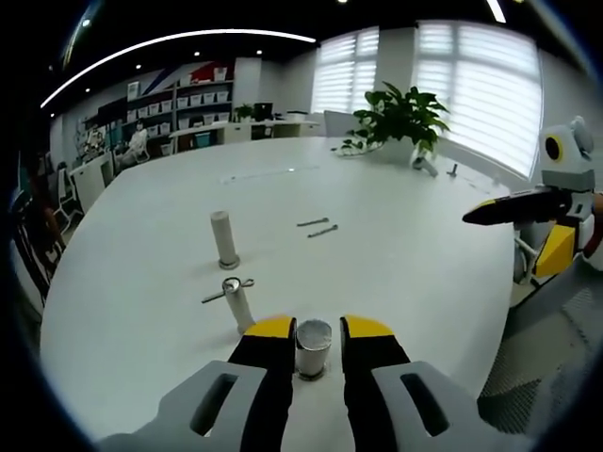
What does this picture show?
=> A gripper with yellow-marked fingers is around a metal cylinder on a large white table, with other metal pins nearby and an office in the background.
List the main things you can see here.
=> Metal pins, small split pins, a white table, gripper fingers, a second robot gripper, a green plant, shelves and windows with blinds.
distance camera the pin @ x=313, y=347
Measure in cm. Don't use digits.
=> nine centimetres
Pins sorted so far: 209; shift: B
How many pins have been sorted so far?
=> 209 pins
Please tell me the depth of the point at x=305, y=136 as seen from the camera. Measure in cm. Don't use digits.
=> three hundred one centimetres
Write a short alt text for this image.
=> Wrist view of a robot gripper at a metal pin on a white office table.
